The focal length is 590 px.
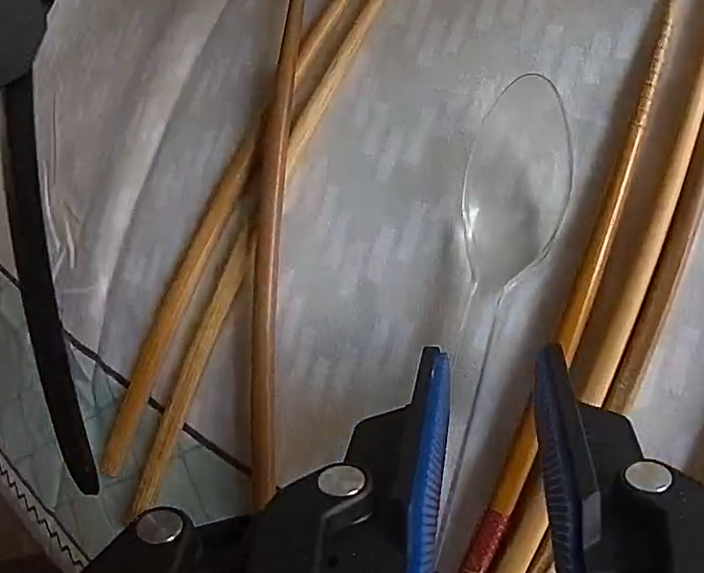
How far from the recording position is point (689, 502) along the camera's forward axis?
0.222ft

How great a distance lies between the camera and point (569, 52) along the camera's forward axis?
142 mm

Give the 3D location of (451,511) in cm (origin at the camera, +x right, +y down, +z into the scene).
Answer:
(2.4, 6.0, 14.9)

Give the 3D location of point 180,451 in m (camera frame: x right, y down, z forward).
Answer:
(-0.061, 0.057, 0.194)

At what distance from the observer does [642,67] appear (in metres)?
0.132

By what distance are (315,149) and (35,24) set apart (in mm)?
106

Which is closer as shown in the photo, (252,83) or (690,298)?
(690,298)

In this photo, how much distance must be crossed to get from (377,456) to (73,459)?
0.079 metres

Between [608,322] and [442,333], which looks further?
[442,333]

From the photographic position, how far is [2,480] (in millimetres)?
253

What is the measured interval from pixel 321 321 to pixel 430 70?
7.8cm

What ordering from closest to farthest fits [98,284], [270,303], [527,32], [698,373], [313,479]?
1. [313,479]
2. [698,373]
3. [527,32]
4. [270,303]
5. [98,284]

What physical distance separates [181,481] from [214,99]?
5.21 inches

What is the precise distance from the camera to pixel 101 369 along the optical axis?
215 millimetres

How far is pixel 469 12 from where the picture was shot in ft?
0.513

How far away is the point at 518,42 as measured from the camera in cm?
14.9

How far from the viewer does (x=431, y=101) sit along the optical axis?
6.29 inches

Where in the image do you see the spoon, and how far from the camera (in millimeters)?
(515, 167), 147 millimeters
